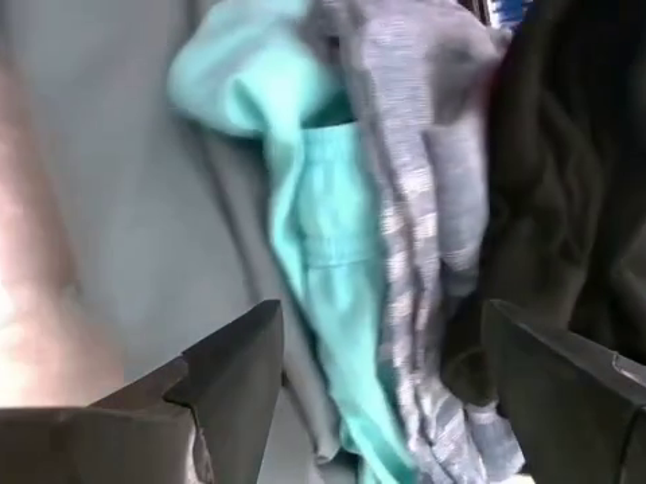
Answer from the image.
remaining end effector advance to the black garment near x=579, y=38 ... 10.2 cm
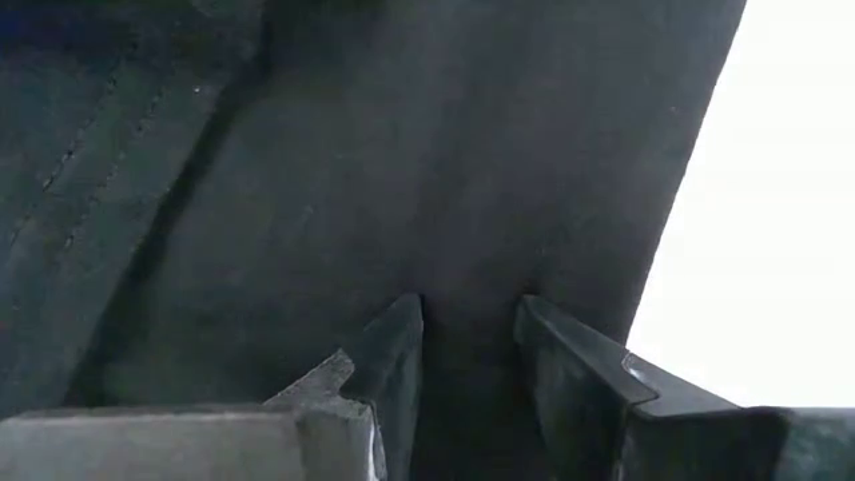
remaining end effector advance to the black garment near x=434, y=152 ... 2.4 cm
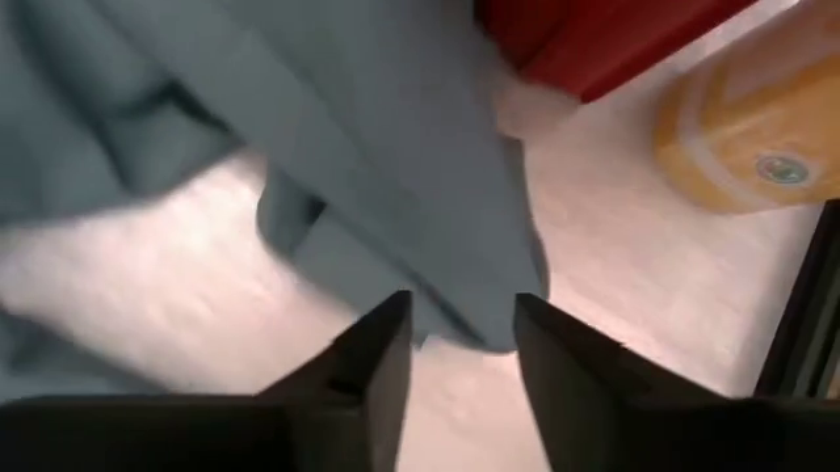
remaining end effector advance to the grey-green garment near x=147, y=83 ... 9.0 cm
